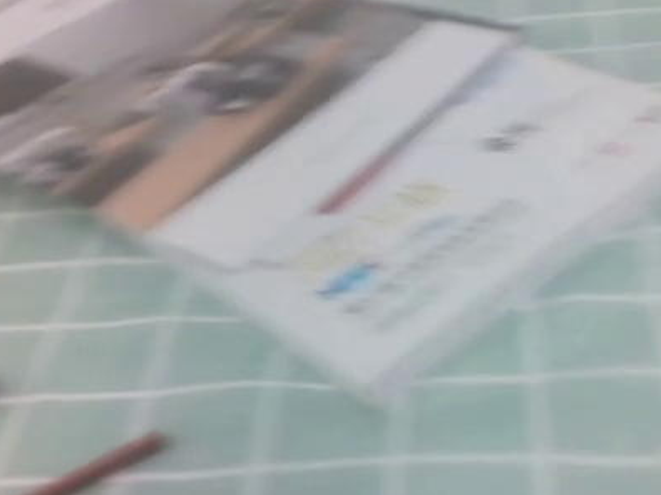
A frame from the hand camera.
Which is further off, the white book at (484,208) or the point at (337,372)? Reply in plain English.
Of the white book at (484,208) and the point at (337,372), the one sitting further away is the white book at (484,208).
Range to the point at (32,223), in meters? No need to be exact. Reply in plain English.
The z-distance from the camera to the point at (32,223) is 0.48 m.
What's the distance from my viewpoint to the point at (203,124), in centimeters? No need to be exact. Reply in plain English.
Along the camera's viewing axis, the point at (203,124) is 50 cm out.
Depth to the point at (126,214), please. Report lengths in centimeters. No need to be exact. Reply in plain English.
Looking through the camera, the point at (126,214) is about 44 cm away.
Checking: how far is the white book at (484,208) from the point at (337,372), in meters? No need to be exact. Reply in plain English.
The distance of the white book at (484,208) from the point at (337,372) is about 0.11 m.
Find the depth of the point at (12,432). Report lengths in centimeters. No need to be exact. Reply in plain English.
Relative to the camera, the point at (12,432) sits at a depth of 38 cm.
